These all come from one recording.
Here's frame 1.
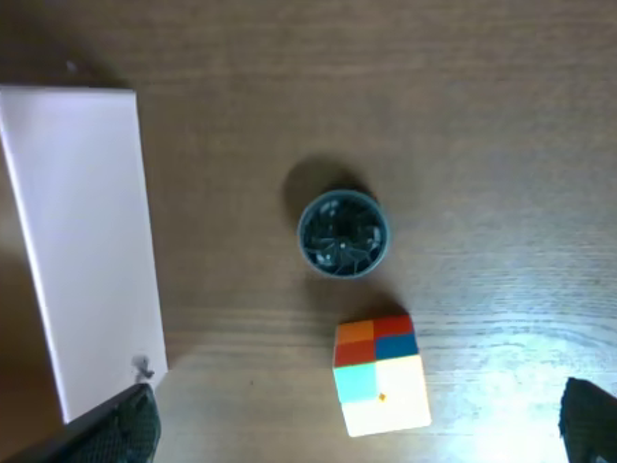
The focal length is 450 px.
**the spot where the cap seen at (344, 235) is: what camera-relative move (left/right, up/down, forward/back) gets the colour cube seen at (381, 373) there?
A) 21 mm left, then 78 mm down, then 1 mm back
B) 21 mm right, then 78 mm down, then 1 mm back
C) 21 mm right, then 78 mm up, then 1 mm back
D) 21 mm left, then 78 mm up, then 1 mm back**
D

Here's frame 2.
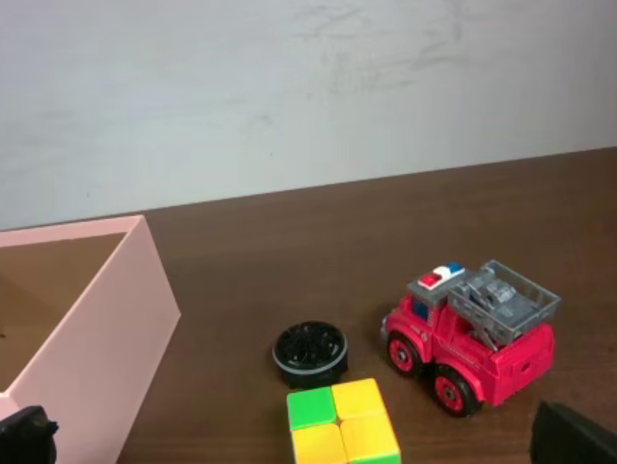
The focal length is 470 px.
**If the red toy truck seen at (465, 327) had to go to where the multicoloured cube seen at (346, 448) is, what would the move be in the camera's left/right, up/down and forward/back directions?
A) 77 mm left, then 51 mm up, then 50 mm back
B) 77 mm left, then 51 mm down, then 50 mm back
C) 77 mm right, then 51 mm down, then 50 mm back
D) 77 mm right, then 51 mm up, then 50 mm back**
B

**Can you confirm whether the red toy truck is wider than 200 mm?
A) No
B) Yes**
A

